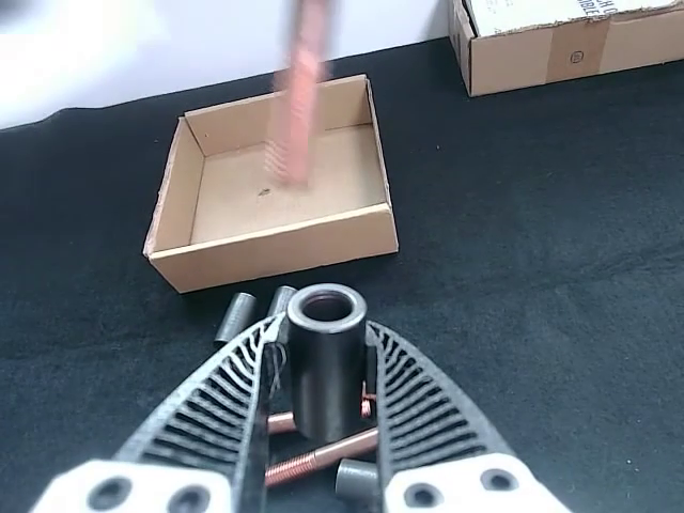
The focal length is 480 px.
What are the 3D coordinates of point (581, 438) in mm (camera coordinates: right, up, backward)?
(117, -91, -232)

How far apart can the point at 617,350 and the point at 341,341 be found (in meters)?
0.20

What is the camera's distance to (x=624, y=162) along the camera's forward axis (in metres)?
0.34

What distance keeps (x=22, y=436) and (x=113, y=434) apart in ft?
0.21

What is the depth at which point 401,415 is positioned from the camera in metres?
0.10

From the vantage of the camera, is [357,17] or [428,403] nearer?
[428,403]

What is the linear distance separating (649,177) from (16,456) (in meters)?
0.44

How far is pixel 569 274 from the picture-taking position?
0.953ft

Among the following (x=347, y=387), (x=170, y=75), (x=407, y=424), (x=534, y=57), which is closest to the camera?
(x=407, y=424)

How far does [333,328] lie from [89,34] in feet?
1.56

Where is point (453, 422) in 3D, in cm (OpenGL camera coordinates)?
(2.2, -3.3, -9.1)

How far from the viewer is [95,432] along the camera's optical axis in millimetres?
290

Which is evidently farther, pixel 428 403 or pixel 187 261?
pixel 187 261

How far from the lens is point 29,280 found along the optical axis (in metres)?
0.39

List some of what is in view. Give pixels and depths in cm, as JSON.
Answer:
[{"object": "box", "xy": [273, 249], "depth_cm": 30.1}, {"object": "sleeve", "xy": [323, 374], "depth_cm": 11.9}]

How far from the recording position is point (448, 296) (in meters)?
0.30

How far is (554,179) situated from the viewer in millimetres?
340

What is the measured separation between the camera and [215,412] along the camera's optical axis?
9.3 cm
